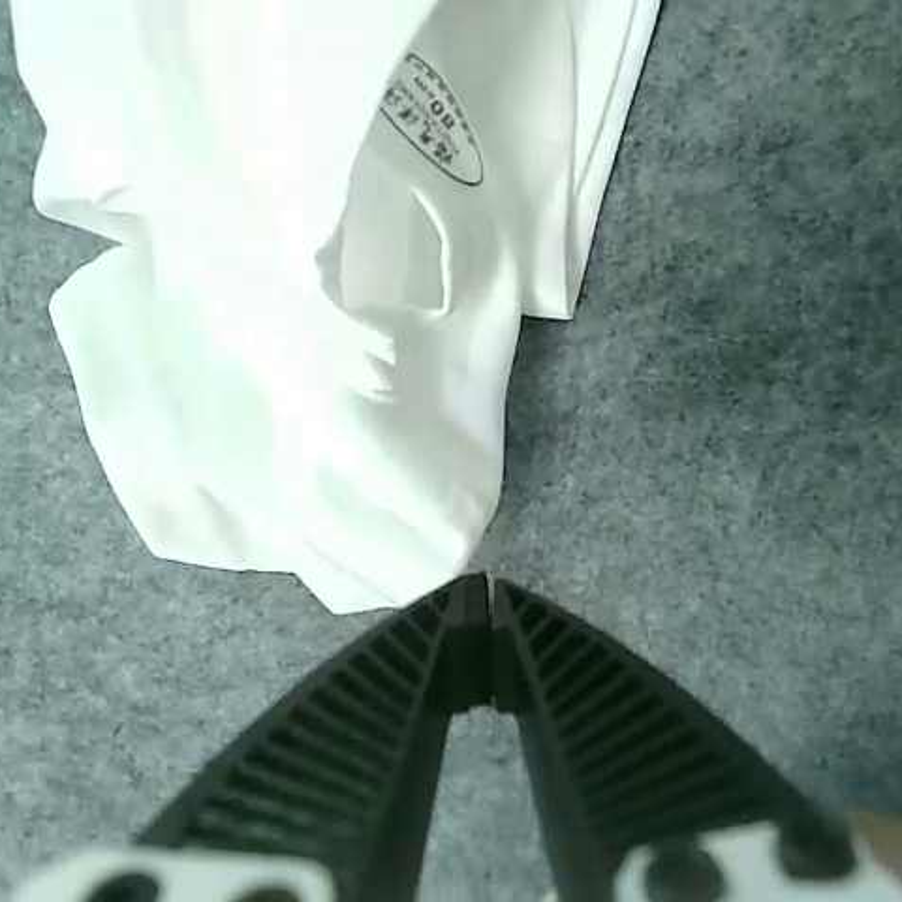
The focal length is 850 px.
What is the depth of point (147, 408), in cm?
16.2
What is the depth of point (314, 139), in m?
0.129
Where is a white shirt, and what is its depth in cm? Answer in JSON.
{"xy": [301, 282], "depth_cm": 13.9}
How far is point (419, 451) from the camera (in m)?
0.165
